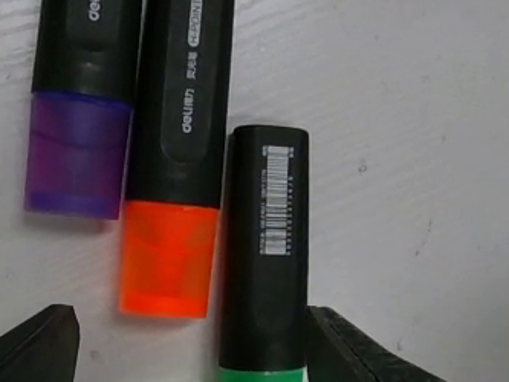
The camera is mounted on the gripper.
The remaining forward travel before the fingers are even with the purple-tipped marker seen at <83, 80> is 52 mm.
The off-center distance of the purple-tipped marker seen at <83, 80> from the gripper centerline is 28 mm to the left.
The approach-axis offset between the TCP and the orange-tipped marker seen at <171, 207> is 33 mm.
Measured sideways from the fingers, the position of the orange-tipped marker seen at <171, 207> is 5 mm to the left.
